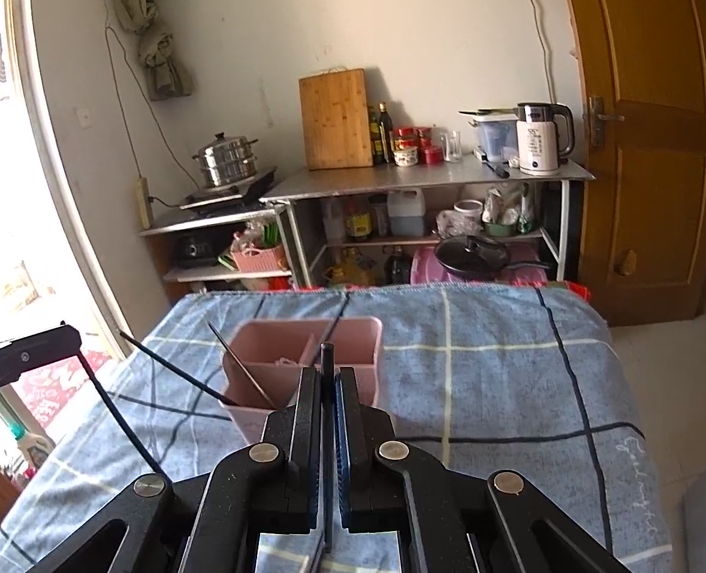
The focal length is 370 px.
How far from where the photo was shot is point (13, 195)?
193.0 centimetres

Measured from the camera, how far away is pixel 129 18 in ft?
3.787

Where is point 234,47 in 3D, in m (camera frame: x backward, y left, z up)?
(-1.444, 0.548, 1.164)

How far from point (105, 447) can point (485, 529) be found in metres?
0.527

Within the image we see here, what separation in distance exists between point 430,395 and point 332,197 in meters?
1.301

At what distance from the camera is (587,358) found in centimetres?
41.2

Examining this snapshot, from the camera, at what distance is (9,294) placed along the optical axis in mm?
2653

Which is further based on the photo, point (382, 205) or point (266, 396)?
point (382, 205)

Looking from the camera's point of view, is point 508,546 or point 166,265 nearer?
point 508,546

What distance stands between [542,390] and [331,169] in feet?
4.676

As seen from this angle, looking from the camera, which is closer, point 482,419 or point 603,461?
point 603,461

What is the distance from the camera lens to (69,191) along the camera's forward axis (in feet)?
3.628

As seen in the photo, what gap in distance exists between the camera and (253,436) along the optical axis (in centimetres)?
33.4

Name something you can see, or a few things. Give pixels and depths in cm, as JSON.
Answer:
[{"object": "pink divided utensil holder", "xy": [355, 345], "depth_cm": 35.7}]

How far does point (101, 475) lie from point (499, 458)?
48.1cm

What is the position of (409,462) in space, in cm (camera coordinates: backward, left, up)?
(-7.5, -1.3, -3.9)

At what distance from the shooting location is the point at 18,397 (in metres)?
0.891

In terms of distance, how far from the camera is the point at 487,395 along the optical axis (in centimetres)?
40.3
